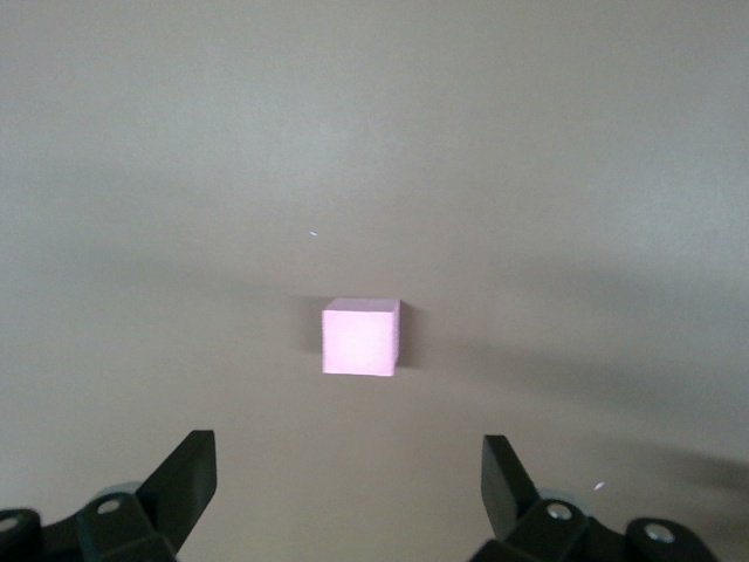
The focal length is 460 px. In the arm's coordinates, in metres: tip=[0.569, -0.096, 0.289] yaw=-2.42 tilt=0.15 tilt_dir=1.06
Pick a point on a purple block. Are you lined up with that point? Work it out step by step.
Purple block: pixel (359, 327)
Spot straight below the gripper: (410, 307)
Gap right in the picture ≈ -0.041 m
Gap up in the picture ≈ -0.008 m
Picture right, in the arm's axes = (cos(yaw), sin(yaw)) = (cos(-2.42), sin(-2.42)) = (-0.751, -0.661)
Picture up, in the arm's axes = (-sin(yaw), cos(yaw)) = (0.661, -0.751)
Move = gap right · picture right + gap up · picture up = -0.041 · (-0.751, -0.661) + (-0.008) · (0.661, -0.751) = (0.026, 0.033) m
Target = tip + move = (0.569, -0.096) + (0.026, 0.033) = (0.595, -0.063) m
Length of the move = √(0.026² + 0.033²) = 0.042 m
Lined up (within 0.02 m)? 0.042 ≥ 0.02, so no
